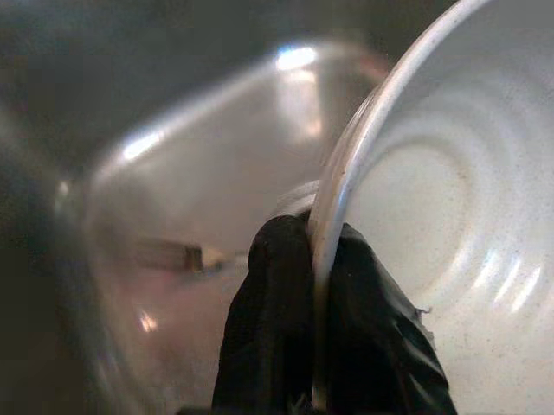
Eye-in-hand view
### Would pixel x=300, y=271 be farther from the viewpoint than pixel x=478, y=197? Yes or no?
No.

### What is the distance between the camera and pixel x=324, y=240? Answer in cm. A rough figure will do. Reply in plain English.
Measured from the camera, pixel x=324, y=240 is 7 cm away.

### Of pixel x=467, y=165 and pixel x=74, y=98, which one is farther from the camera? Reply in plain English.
Comparing pixel x=74, y=98 with pixel x=467, y=165, the object at greater depth is pixel x=74, y=98.

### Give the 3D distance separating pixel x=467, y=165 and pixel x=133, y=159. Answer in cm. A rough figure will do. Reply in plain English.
The direct distance between pixel x=467, y=165 and pixel x=133, y=159 works out to 26 cm.

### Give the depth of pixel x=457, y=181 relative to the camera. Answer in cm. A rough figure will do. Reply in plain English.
From the viewpoint of this photo, pixel x=457, y=181 is 13 cm away.

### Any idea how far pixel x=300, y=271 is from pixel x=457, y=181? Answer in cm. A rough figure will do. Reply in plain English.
The real-world distance between pixel x=300, y=271 and pixel x=457, y=181 is approximately 9 cm.

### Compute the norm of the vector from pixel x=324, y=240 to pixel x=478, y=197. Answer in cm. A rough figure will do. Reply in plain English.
Taking depth into account, pixel x=324, y=240 and pixel x=478, y=197 are 10 cm apart.

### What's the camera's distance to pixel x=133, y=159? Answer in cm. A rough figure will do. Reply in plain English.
The range from the camera to pixel x=133, y=159 is 30 cm.

